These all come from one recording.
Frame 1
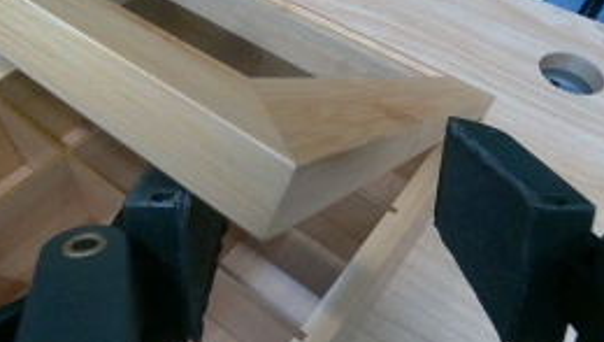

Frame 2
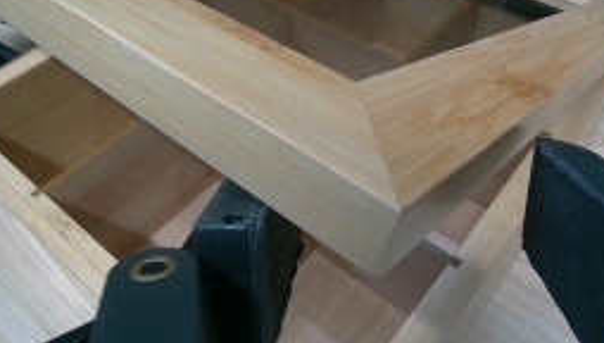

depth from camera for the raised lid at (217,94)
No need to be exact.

9 cm

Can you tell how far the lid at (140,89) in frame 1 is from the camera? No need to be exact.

8 cm

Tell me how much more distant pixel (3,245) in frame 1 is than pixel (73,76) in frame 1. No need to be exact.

15 cm

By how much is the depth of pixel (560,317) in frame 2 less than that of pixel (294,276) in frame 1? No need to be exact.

6 cm

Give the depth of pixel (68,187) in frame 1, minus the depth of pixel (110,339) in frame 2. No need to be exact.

19 cm

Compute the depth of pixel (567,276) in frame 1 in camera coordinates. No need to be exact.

8 cm

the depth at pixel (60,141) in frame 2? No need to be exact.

29 cm

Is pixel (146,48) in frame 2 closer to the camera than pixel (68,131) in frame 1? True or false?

true

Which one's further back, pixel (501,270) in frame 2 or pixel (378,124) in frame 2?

pixel (501,270) in frame 2

